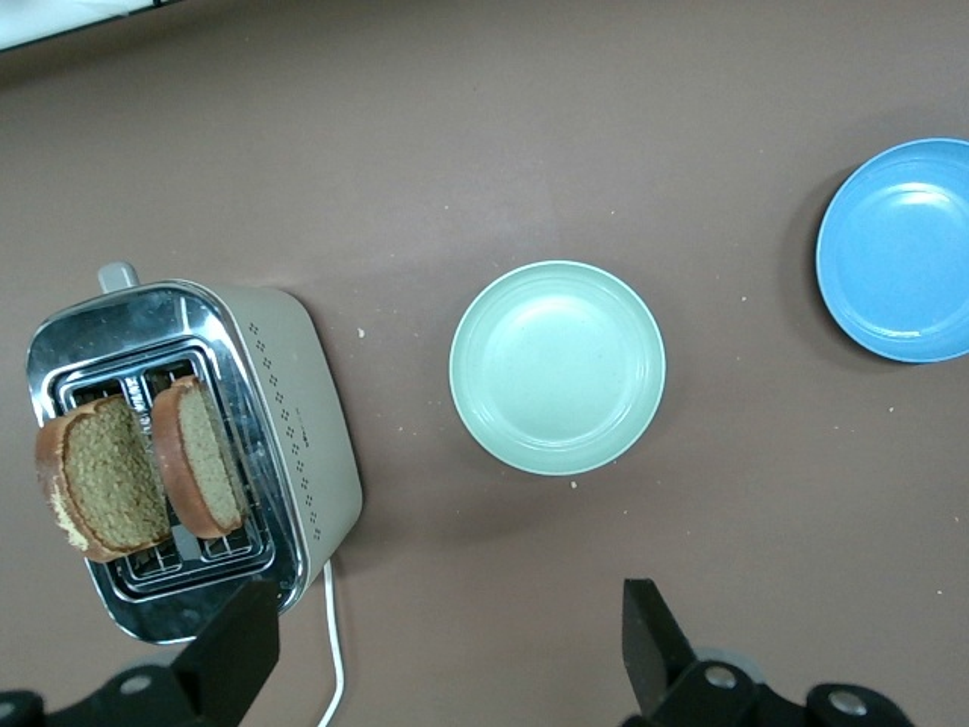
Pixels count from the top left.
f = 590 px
Q1. Lateral offset, tool tip to the toaster? Use inches.
A1. About 9.1 inches left.

Q2. How far are the gripper fingertips from the bread slice at (x=96, y=468)? Use inches.
A2. 12.9 inches in a straight line.

